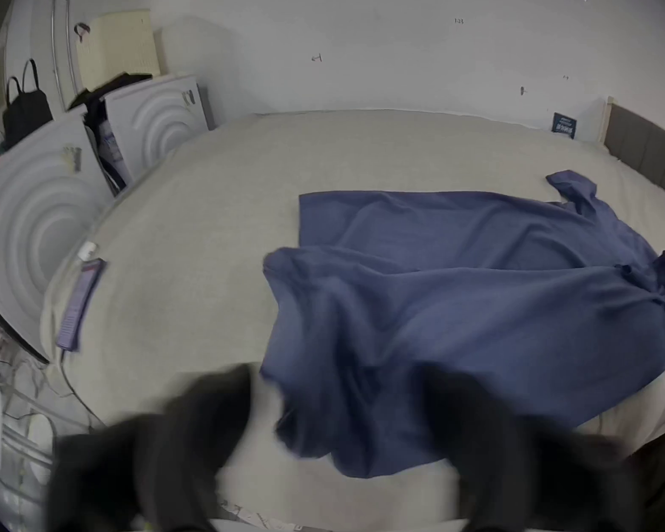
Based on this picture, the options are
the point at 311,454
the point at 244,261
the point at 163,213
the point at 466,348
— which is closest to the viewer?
the point at 311,454

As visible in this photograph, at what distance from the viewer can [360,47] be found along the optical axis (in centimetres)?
75.9

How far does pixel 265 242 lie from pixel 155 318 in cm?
15.7

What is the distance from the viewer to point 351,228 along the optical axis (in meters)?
0.26

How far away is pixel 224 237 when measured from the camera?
0.29 m

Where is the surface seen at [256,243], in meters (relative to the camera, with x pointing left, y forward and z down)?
(0.091, 0.277, -0.026)

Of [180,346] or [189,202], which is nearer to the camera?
[180,346]

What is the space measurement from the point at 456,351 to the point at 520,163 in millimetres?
485

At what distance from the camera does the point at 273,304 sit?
215 mm

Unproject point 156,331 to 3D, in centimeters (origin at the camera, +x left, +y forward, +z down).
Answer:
(18.6, 20.6, 7.0)

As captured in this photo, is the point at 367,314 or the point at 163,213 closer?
the point at 367,314

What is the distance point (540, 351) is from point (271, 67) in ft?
4.41

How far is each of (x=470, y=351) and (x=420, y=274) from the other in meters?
0.08

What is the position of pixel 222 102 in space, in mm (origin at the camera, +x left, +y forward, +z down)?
(606, 1023, -875)

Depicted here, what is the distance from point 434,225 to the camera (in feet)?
0.82

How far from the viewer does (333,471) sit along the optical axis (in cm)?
12.2

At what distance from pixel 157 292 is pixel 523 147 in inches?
33.80

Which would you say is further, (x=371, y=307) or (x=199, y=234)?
(x=199, y=234)

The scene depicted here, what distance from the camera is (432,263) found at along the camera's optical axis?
21.0cm

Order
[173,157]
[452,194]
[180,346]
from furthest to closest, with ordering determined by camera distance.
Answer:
[173,157], [452,194], [180,346]

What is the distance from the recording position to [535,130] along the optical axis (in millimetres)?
672

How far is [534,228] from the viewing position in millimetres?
226

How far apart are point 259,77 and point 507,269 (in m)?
1.29
